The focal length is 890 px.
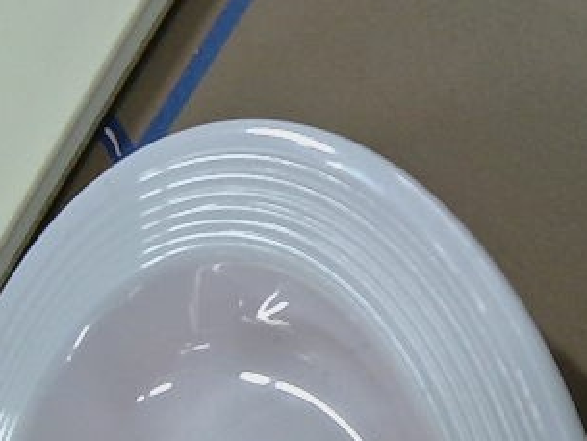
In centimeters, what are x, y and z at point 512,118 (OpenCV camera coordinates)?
(4.9, -2.3, 19.6)

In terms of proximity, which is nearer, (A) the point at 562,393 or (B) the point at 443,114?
(A) the point at 562,393

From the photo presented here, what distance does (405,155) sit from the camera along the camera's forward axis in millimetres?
217

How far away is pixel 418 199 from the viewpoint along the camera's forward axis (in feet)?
0.531

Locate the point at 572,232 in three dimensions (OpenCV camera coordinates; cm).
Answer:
(5.8, 0.2, 17.9)

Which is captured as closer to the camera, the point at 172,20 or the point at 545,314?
the point at 545,314

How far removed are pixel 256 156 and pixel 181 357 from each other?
6.2 cm

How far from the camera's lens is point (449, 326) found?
0.153m

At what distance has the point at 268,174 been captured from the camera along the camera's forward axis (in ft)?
0.646

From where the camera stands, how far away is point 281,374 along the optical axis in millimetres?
214

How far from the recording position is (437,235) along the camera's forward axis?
157 mm

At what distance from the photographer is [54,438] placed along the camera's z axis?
25.1cm

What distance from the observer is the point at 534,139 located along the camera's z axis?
0.626 ft

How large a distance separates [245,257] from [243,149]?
24mm

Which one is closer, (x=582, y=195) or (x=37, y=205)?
(x=582, y=195)

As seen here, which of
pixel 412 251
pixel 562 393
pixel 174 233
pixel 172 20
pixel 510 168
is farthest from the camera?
pixel 172 20

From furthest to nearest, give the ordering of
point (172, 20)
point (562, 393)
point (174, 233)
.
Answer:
point (172, 20)
point (174, 233)
point (562, 393)

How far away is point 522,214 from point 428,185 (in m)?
0.028

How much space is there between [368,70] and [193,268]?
6.8cm

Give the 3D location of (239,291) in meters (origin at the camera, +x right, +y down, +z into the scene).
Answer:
(-0.012, 0.017, 0.212)

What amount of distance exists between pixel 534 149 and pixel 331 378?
0.226 feet

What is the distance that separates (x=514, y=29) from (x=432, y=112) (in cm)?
2.8

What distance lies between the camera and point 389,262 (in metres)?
0.167
